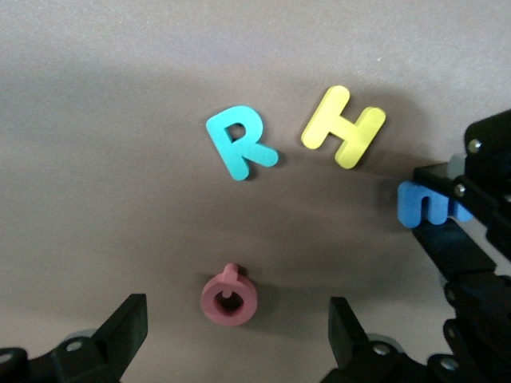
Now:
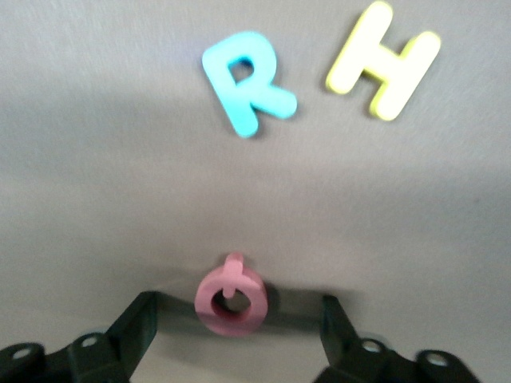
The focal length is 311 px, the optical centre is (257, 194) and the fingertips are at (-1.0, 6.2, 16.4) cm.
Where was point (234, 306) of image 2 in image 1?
[231, 303]
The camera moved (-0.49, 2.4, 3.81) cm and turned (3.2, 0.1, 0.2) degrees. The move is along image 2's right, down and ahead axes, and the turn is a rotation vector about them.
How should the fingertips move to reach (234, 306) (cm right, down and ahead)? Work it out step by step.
In image 1: (231, 303)
Lens distortion: small
Corrected for the turn = (231, 303) rotated by (-3.2, -0.1, -0.2) degrees = (230, 323)
Shift in y = 323 - 306 = 17 px
Pixels from centre = 323 - 194 = 129 px
Depth = (focal length * move down - pixels from centre * move ahead) / shift = (311 * 2.4 - 129 * 3.81) / 17 = (746.4 - 491.49) / 17 = 254.91 / 17 = 15.0 cm
Right of the camera = (x - centre x) * depth / focal length = (234 - 257) * 15.0 / 311 = -1.1 cm
Down from the camera = (y - centre y) * depth / focal length = (306 - 194) * 15.0 / 311 = 5.4 cm
From the fingertips = (right, down, depth) - fingertips = (-1.1, 5.4, 15.0) - (-1.0, 6.2, 16.4) = (-0.1, -0.8, -1.4) cm
Between the fingers? yes
